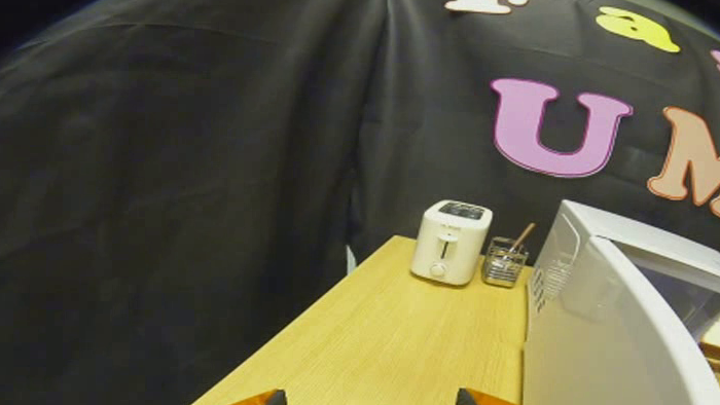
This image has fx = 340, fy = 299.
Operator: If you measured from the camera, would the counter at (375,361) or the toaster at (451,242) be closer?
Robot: the counter
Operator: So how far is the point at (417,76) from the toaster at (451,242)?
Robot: 48.9 centimeters
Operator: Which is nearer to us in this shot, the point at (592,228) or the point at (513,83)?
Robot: the point at (592,228)
